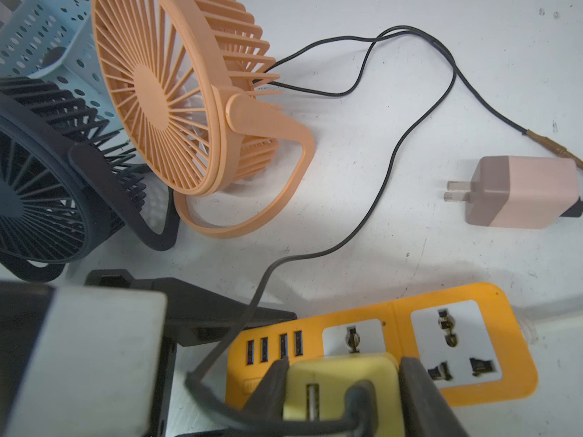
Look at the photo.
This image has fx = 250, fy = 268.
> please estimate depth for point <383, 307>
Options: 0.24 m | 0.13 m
0.13 m
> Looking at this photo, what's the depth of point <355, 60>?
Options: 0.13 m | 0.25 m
0.25 m
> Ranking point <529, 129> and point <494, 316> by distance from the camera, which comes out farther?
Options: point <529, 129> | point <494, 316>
point <529, 129>
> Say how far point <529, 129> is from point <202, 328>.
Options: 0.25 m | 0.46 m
0.25 m
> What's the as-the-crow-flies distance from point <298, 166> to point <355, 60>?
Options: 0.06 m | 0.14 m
0.14 m
